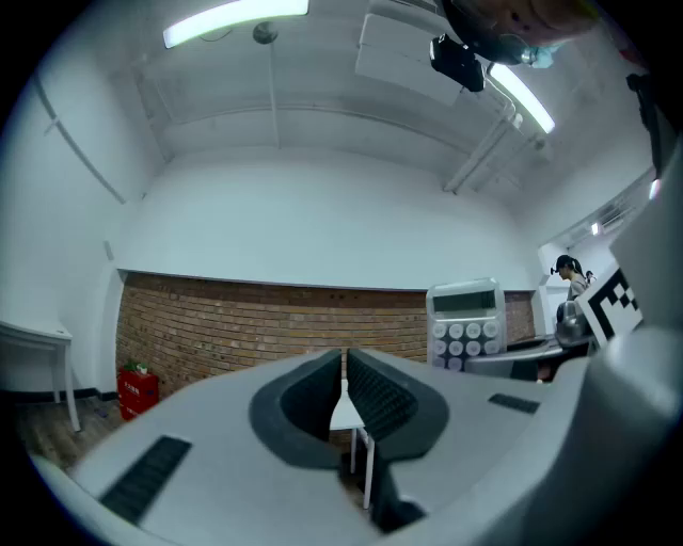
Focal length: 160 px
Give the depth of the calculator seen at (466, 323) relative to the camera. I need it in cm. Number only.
15.1
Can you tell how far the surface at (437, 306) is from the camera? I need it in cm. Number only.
17.7
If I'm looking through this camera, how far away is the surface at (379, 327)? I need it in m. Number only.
1.204
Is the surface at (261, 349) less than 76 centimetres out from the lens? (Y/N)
N
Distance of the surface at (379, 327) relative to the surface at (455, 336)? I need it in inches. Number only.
44.2
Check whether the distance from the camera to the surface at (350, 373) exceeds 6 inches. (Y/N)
N
